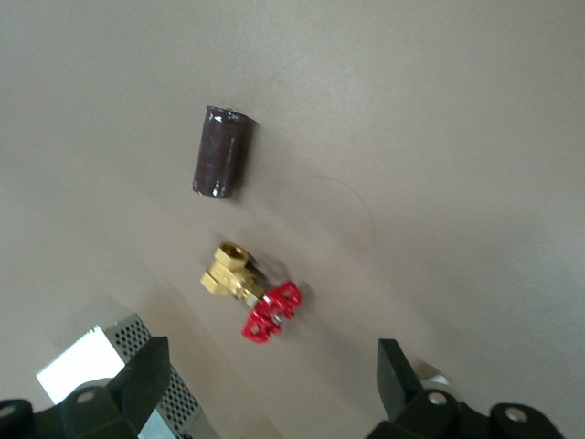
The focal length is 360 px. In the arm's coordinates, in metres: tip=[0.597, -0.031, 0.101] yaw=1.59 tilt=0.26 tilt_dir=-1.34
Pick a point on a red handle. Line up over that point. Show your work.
Red handle: pixel (266, 315)
Going straight down, the gripper lands at: (318, 285)
Offset right in the picture ≈ -0.026 m
Offset up in the picture ≈ -0.009 m
Picture right, in the arm's axes = (cos(yaw), sin(yaw)) = (cos(1.59), sin(1.59)) = (-0.019, 1.000)
Picture up, in the arm's axes = (-sin(yaw), cos(yaw)) = (-1.000, -0.019)
Move = offset right × picture right + offset up × picture up = -0.026 × (-0.019, 1.000) + (-0.009) × (-1.000, -0.019) = (0.009, -0.026) m
Goal = tip + move = (0.597, -0.031) + (0.009, -0.026) = (0.606, -0.057) m
Length of the move = √(0.009² + (-0.026)²) = 0.028 m
Lined up to begin with (within 0.02 m)? 0.028 ≥ 0.02, so no
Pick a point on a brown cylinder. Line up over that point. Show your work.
Brown cylinder: pixel (219, 151)
Going straight down, the gripper lands at: (318, 285)
Offset right in the picture ≈ -0.064 m
Offset up in the picture ≈ 0.099 m
Picture right, in the arm's axes = (cos(yaw), sin(yaw)) = (cos(1.59), sin(1.59)) = (-0.019, 1.000)
Picture up, in the arm's axes = (-sin(yaw), cos(yaw)) = (-1.000, -0.019)
Move = offset right × picture right + offset up × picture up = -0.064 × (-0.019, 1.000) + 0.099 × (-1.000, -0.019) = (-0.098, -0.066) m
Goal = tip + move = (0.597, -0.031) + (-0.098, -0.066) = (0.499, -0.097) m
Length of the move = √((-0.098)² + (-0.066)²) = 0.118 m
Lined up to begin with (within 0.02 m)? 0.118 ≥ 0.02, so no
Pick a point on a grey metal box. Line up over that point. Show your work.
Grey metal box: pixel (178, 401)
Going straight down, the gripper lands at: (318, 285)
Offset right in the picture ≈ -0.122 m
Offset up in the picture ≈ -0.111 m
Picture right, in the arm's axes = (cos(yaw), sin(yaw)) = (cos(1.59), sin(1.59)) = (-0.019, 1.000)
Picture up, in the arm's axes = (-sin(yaw), cos(yaw)) = (-1.000, -0.019)
Move = offset right × picture right + offset up × picture up = -0.122 × (-0.019, 1.000) + (-0.111) × (-1.000, -0.019) = (0.113, -0.120) m
Goal = tip + move = (0.597, -0.031) + (0.113, -0.120) = (0.710, -0.151) m
Length of the move = √(0.113² + (-0.120)²) = 0.165 m
Lined up to begin with (within 0.02 m)? 0.165 ≥ 0.02, so no
